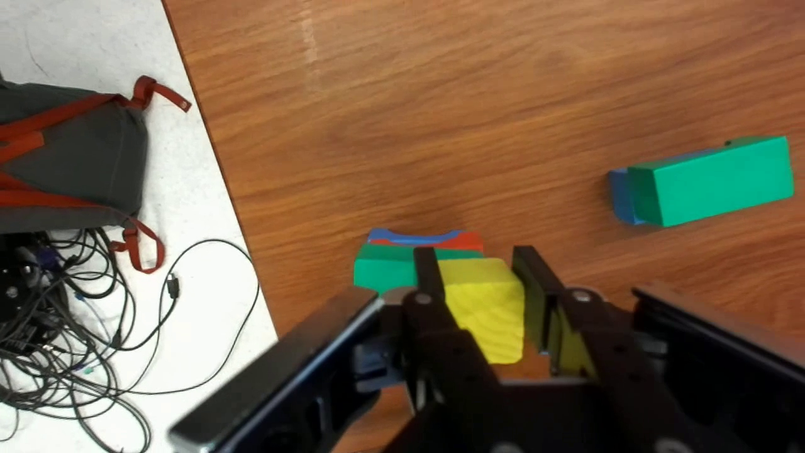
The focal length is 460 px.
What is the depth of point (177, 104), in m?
1.03
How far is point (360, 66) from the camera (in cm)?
27.3
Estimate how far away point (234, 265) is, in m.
1.10
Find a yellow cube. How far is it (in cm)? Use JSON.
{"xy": [485, 293], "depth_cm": 15.5}
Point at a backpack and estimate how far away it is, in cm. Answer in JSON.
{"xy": [73, 134], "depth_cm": 90.7}
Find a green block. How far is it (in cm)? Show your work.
Pixel: (694, 186)
Edge pixels: (705, 152), (720, 213)
Span in the image = sqrt((720 - 705)**2 + (213 - 152)**2) = 63 px
Real span ~ 3.0 cm
Distance from the camera = focal length * real span / span in the image = 460 * 3.0 / 63 = 21.9 cm
